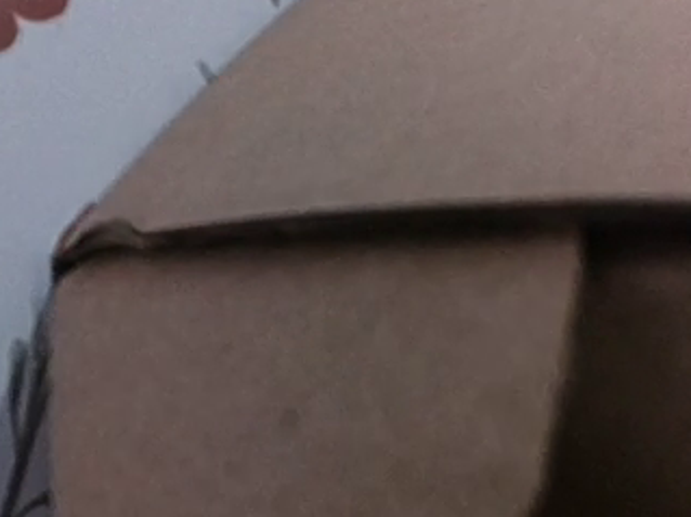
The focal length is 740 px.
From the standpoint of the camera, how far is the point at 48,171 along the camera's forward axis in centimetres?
6.7

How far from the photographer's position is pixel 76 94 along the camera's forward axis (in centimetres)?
7.0

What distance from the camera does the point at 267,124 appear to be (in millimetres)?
65

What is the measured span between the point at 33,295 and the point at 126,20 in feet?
0.099

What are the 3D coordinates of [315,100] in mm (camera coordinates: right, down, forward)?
(-3, -14, 65)

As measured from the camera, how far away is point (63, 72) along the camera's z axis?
68mm

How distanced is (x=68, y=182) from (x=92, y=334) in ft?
0.055

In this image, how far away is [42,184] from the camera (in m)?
0.066

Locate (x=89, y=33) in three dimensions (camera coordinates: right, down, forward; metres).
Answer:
(-0.026, -0.023, 0.071)

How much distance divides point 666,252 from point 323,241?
0.024 m

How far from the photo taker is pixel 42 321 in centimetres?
6.5

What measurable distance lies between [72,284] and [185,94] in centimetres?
2.6

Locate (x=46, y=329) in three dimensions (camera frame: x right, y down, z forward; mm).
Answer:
(-28, 6, 65)

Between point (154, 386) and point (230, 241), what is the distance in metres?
0.013

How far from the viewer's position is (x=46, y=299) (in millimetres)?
66

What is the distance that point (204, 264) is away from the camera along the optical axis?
0.190ft

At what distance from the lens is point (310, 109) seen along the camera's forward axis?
0.210 ft

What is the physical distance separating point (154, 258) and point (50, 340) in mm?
14
